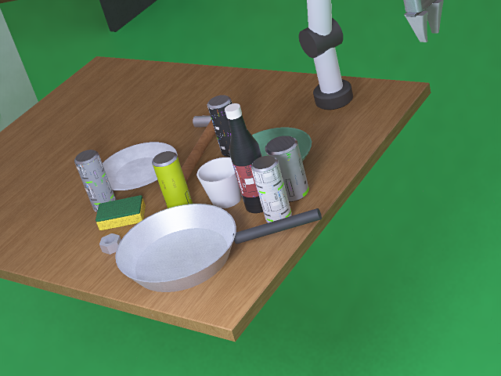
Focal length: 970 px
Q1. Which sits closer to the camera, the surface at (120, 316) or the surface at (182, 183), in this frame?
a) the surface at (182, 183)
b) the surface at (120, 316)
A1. a

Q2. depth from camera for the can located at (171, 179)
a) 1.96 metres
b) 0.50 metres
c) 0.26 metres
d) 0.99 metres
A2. a

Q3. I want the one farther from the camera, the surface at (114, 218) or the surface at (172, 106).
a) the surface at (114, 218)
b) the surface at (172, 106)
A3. b

